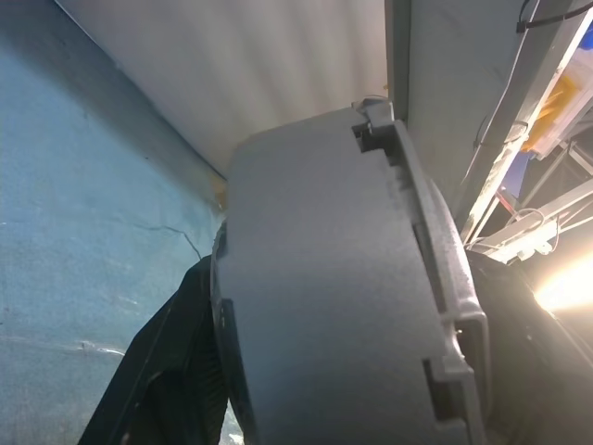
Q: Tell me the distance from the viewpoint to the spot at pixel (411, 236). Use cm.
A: 6.3
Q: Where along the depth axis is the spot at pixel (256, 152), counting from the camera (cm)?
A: 7.4
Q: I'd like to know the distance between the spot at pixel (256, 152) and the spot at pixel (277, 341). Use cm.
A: 3.7
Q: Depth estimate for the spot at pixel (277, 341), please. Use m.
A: 0.059
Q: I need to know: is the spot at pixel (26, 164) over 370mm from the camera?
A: No
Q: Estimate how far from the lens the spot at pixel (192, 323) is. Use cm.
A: 6.9
